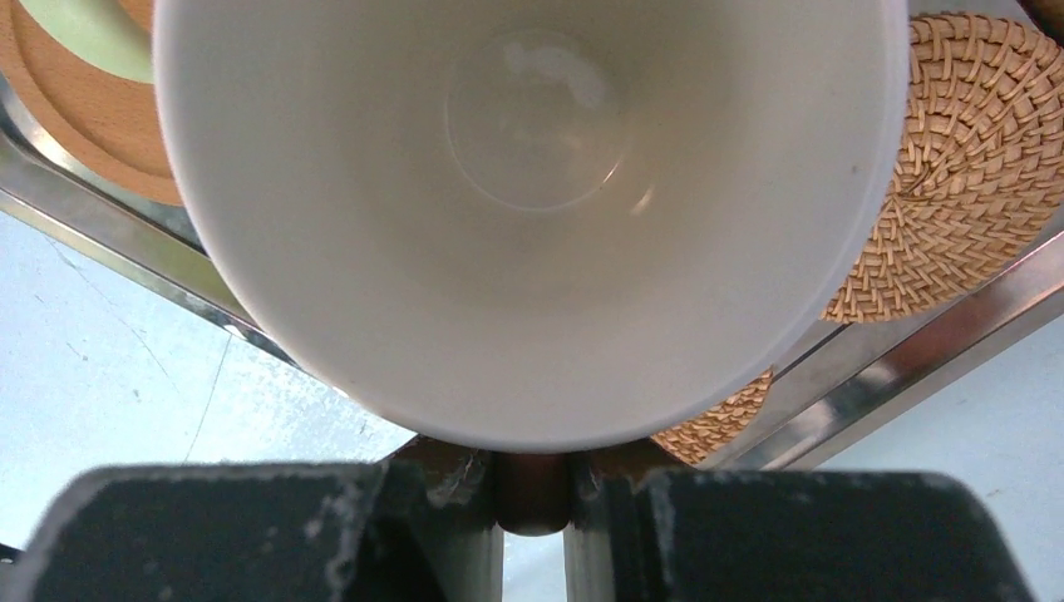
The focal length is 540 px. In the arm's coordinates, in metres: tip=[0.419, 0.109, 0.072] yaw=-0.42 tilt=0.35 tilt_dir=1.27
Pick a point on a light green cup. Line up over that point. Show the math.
Light green cup: pixel (98, 30)
Where the gripper would land: (542, 275)
Error right in the picture ≈ -0.059 m
Error up in the picture ≈ 0.085 m
Picture right, in the arm's axes = (cos(yaw), sin(yaw)) = (cos(-0.42), sin(-0.42)) = (0.913, -0.408)
Picture up, in the arm's axes = (-sin(yaw), cos(yaw)) = (0.408, 0.913)
Move = error right × picture right + error up × picture up = -0.059 × (0.913, -0.408) + 0.085 × (0.408, 0.913) = (-0.019, 0.102) m
New position = tip + move = (0.419, 0.109) + (-0.019, 0.102) = (0.400, 0.211) m
Length of the move = √((-0.019)² + 0.102²) = 0.104 m
Lined up already (within 0.02 m)? 0.104 ≥ 0.02, so no
